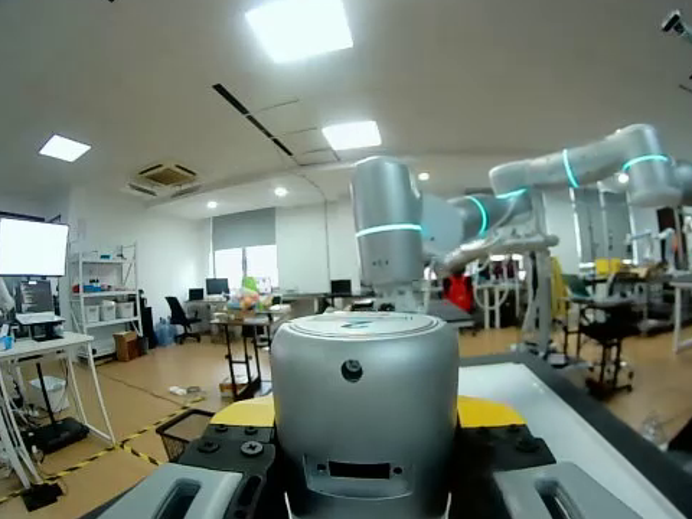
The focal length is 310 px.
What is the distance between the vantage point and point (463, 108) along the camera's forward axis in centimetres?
270.3

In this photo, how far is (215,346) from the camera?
4491 millimetres

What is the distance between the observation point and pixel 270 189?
477.3cm

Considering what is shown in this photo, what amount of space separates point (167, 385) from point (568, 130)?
543.2 centimetres

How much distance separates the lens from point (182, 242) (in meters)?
5.222

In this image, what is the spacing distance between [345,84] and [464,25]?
1.142 meters

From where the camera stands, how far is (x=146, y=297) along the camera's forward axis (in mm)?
4387

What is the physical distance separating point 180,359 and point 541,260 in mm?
4312

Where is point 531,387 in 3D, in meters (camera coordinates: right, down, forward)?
(0.375, 0.263, 0.502)

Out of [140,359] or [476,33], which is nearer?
[476,33]

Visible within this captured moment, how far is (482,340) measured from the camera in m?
3.451

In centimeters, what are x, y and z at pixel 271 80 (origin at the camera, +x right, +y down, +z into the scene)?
(-63.7, -146.7, 214.6)

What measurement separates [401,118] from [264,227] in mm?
3198

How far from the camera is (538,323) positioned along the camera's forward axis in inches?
79.22

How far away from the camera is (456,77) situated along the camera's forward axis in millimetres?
2171

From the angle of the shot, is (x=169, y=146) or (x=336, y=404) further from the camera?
(x=169, y=146)
